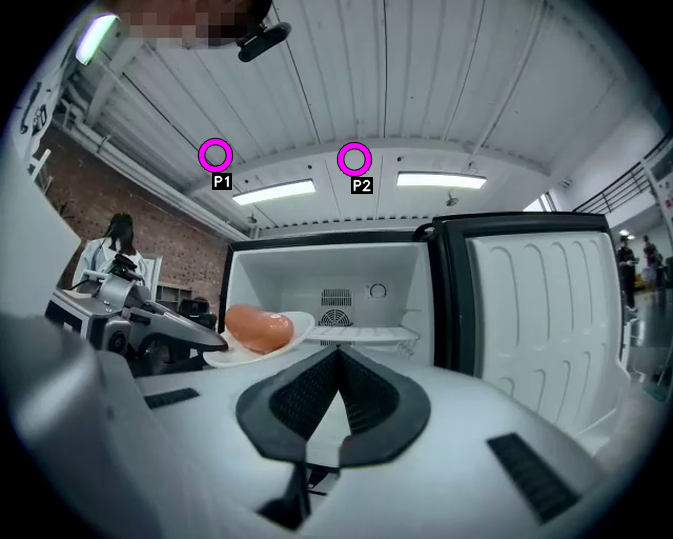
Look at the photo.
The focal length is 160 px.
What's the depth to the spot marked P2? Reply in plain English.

The camera is 1.79 meters from the spot marked P2.

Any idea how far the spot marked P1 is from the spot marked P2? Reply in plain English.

Just about 1.82 meters.

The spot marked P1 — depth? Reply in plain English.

Its depth is about 1.50 meters.

